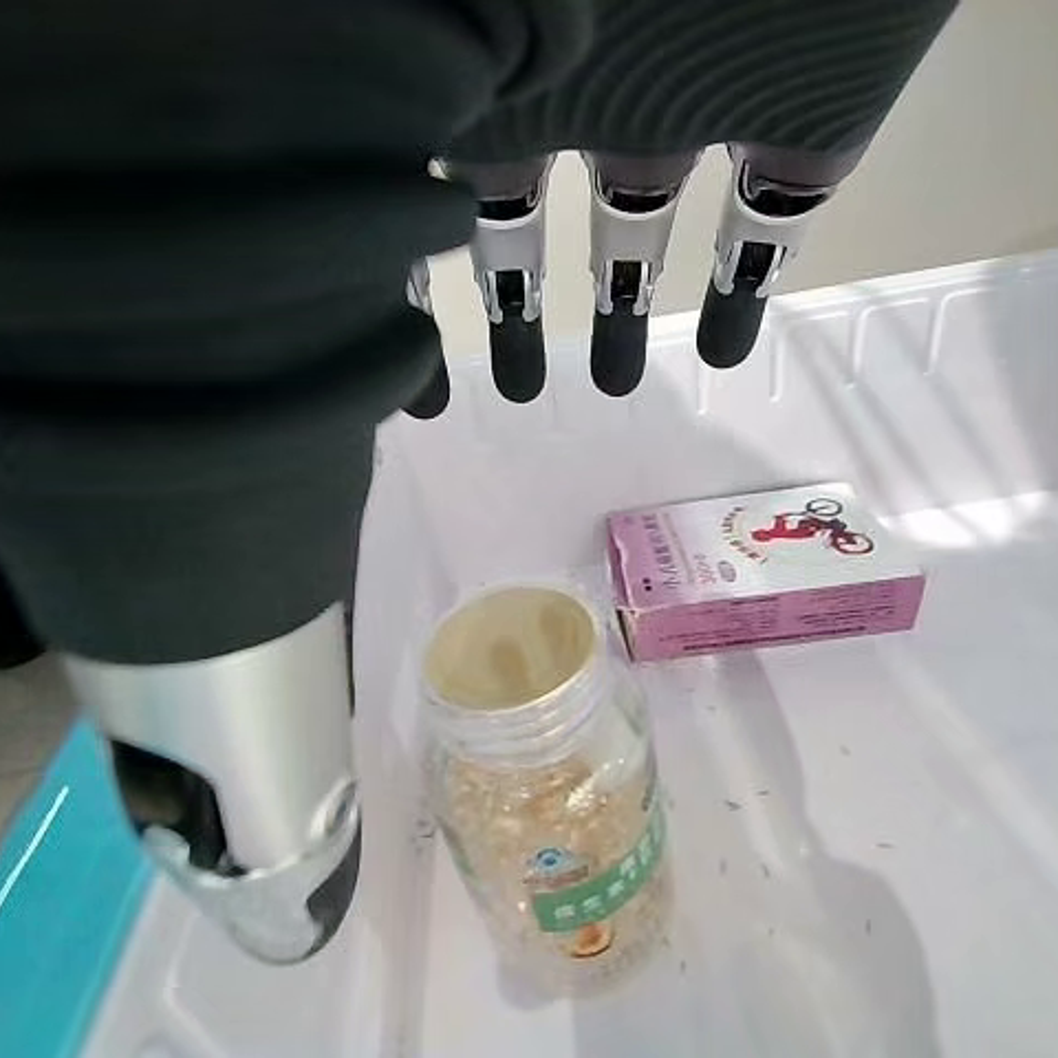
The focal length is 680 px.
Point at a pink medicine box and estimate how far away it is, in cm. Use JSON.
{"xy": [759, 574], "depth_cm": 25.7}
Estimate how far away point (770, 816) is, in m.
0.206
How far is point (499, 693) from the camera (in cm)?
13.5
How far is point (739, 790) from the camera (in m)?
0.214
